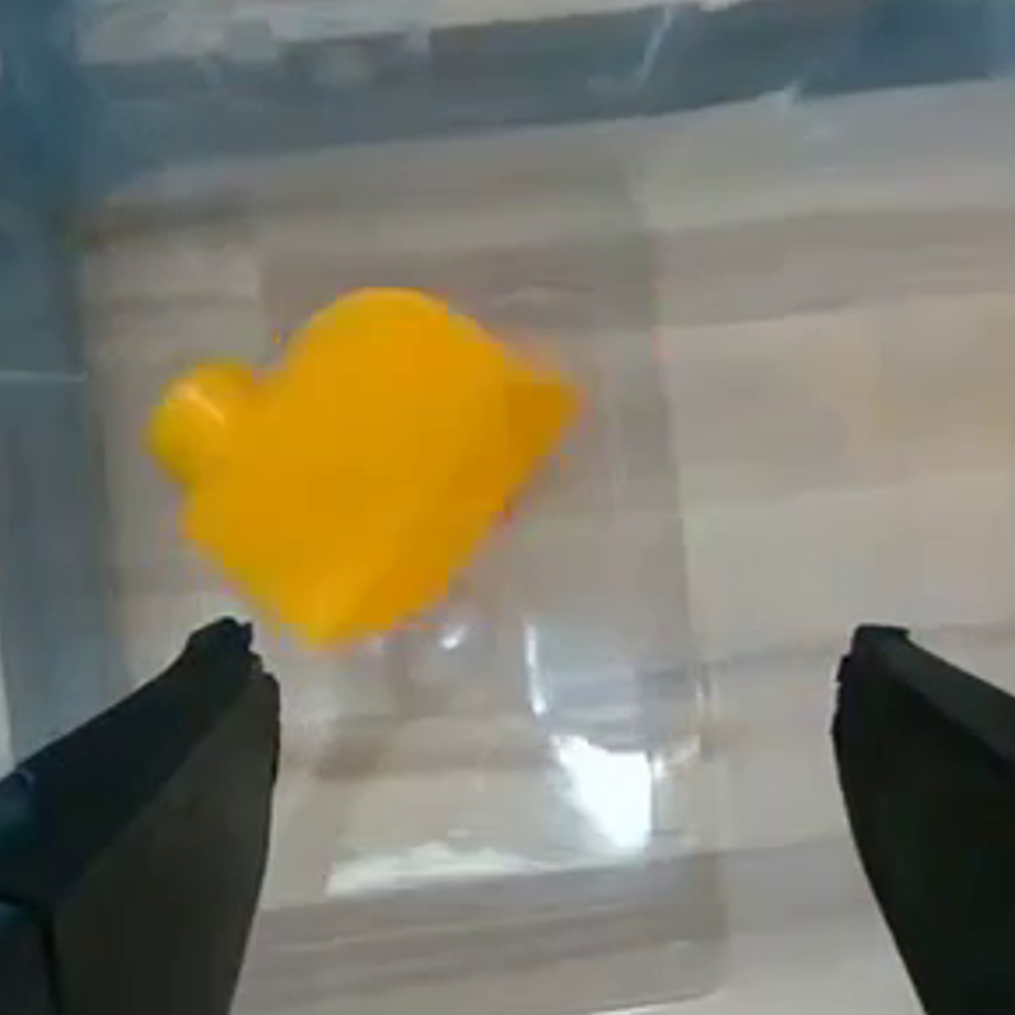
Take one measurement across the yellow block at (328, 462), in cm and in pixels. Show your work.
Actual size ≈ 7.1 cm
Edges: (232, 580), (451, 312)
Size in the image = sqrt((451 - 232)^2 + (580 - 312)^2) = 346 px
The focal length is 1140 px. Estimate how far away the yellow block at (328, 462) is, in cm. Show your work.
Depth = focal length * actual size / size in the image = 1140 * 7.1 / 346 = 23.4 cm
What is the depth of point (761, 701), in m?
0.28
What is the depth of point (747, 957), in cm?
28.5
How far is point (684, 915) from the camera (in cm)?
28.4
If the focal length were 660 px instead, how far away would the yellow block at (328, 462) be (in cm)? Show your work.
Depth = focal length * actual size / size in the image = 660 * 7.1 / 346 = 13.5 cm
